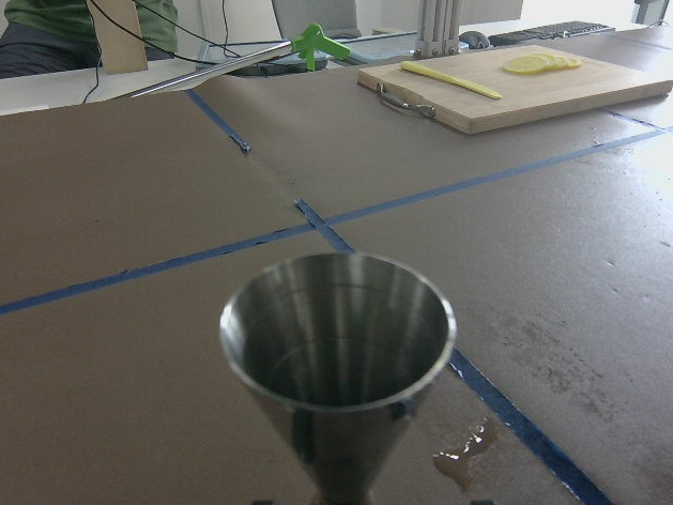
[INFO] larger camera distance pixel 159,217 or pixel 575,110: pixel 575,110
[INFO] camera-nearest of pixel 231,220 and pixel 41,335: pixel 41,335
[INFO] pixel 209,165-pixel 418,29 closer to camera: pixel 209,165
[INFO] pixel 159,217 / pixel 231,220 distance: 5.5 centimetres
[INFO] point-to-point distance pixel 418,29–pixel 209,165: 47.8 centimetres
[INFO] range to pixel 257,89: 65.5 centimetres
